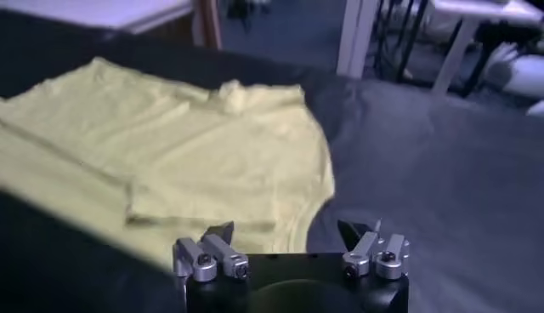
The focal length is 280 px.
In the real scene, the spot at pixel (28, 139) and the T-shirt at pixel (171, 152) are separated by 0.226 meters, point to point.
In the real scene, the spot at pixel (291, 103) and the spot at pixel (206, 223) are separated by 0.286 meters, point to point.
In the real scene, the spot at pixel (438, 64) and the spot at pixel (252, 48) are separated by 1.826 meters, point to point.
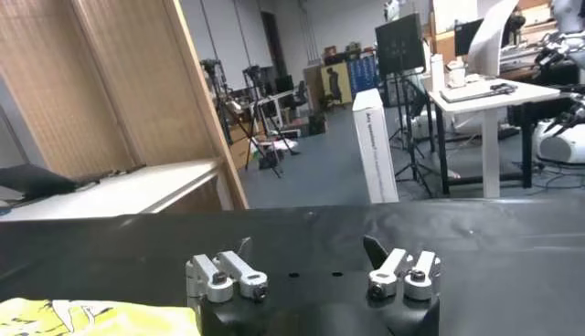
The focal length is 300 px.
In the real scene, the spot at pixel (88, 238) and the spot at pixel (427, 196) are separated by 2.008 meters, point to point.
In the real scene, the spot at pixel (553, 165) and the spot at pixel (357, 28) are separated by 4.954 meters, point to point.
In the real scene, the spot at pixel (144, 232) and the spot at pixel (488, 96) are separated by 1.330 meters, point to point.
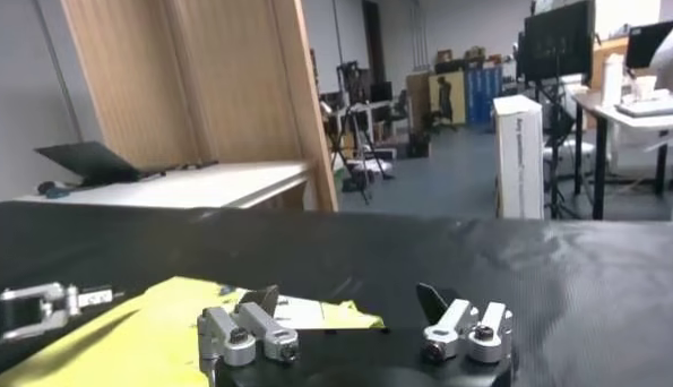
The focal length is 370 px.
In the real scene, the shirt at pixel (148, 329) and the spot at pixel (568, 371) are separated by 0.353 meters, point to point.
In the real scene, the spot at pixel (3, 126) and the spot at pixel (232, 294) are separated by 3.201 meters, point to point.
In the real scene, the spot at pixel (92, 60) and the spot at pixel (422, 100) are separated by 5.401 meters, point to point.
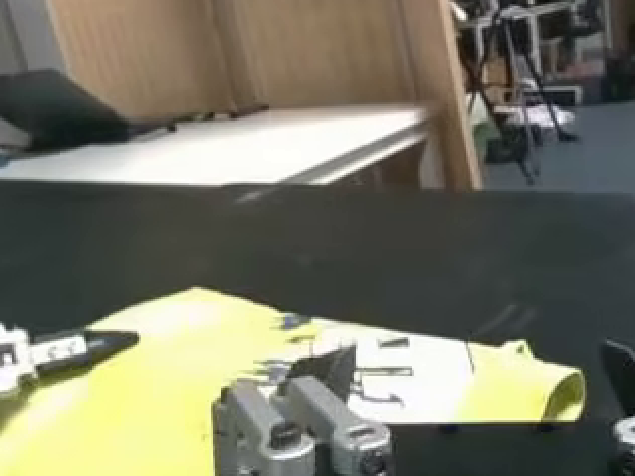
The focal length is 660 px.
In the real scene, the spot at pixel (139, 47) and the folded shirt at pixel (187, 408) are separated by 2.127 meters, point to point.
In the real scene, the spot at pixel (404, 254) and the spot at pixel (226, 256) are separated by 0.189 meters, point to point.
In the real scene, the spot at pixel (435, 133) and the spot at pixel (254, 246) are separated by 0.780 meters, point to point.
